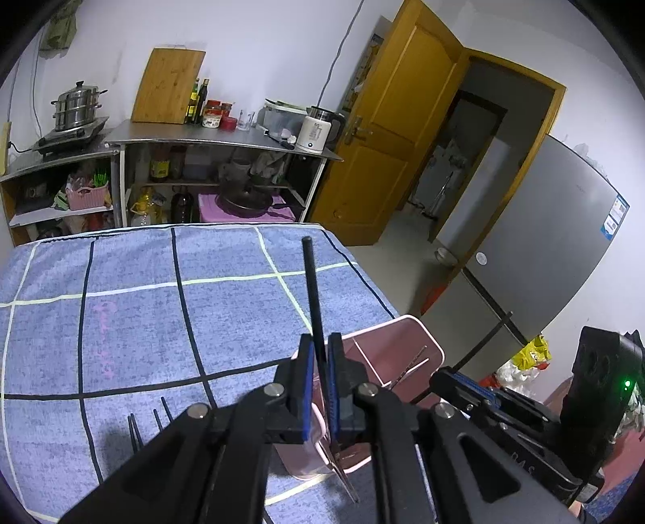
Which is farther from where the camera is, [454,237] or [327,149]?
[454,237]

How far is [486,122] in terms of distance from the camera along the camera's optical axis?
2042 millimetres

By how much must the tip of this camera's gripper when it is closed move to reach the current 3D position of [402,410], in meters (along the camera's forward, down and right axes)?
(-0.065, 0.006, 0.026)

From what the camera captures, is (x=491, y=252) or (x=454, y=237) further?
(x=454, y=237)

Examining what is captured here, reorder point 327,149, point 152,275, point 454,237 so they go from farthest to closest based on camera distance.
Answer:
point 454,237 > point 327,149 > point 152,275

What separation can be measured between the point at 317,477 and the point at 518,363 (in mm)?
1279

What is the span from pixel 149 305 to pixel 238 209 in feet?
3.311

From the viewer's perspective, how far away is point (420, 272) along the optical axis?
7.127 feet

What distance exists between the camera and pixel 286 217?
4.481 feet

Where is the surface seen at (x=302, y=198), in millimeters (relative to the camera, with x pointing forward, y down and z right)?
(1434, -466, -100)

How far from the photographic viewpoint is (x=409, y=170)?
5.591 feet

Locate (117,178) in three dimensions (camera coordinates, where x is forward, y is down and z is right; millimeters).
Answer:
(717, -410, -844)

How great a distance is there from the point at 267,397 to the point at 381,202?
1914mm

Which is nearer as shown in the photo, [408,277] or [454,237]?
[408,277]

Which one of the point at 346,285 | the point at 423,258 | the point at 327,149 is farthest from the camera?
the point at 423,258

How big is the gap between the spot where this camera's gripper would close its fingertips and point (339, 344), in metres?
0.024

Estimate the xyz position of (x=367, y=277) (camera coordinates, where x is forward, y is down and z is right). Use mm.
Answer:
(498, 1, 99)

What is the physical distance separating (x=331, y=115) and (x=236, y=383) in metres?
1.214

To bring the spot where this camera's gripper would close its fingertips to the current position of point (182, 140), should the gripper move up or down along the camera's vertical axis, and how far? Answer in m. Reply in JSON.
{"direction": "up", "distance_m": 0.585}

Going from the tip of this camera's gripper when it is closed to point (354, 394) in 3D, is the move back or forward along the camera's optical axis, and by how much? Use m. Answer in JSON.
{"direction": "back", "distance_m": 0.054}

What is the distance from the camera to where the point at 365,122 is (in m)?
1.223

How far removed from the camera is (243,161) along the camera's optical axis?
1.320 m

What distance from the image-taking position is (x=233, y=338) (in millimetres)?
300

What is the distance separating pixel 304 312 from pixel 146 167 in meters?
1.245

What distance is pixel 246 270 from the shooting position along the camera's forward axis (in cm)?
40.3

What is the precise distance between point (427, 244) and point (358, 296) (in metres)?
2.675

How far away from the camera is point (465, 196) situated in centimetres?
241.4
